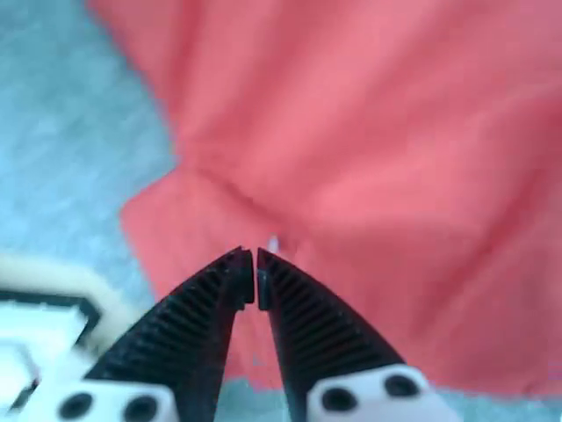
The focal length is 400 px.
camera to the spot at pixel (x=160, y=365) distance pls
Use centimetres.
Its depth is about 8.4 centimetres.
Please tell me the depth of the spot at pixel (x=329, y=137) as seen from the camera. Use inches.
The depth is 5.8 inches.
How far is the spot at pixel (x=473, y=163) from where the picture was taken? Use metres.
Looks like 0.149 metres.
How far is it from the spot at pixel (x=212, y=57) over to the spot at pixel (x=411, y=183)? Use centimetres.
roughly 8.6 centimetres
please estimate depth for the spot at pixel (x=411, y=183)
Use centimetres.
Maybe 15.3 centimetres.
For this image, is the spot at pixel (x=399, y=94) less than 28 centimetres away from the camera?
Yes.
